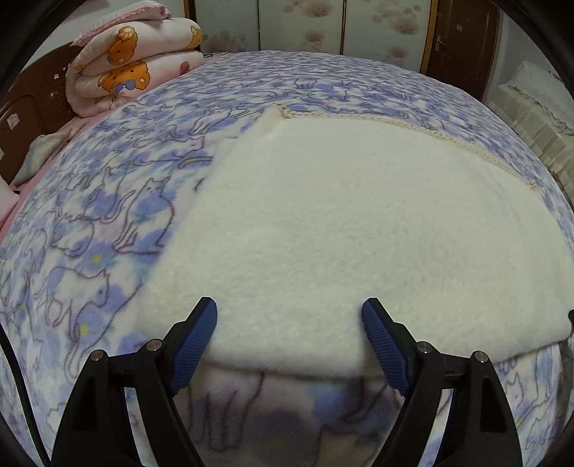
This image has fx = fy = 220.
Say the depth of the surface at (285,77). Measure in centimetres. Around 47.2 centimetres.
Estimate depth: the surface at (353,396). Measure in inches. Looks like 4.1 inches.
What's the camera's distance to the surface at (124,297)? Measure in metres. 0.138 metres, roughly.
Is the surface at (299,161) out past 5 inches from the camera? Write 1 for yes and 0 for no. 1
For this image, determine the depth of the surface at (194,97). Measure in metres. Roughly 0.391 metres.
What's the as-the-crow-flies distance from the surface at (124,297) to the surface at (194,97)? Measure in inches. Somewhere around 18.1 inches.
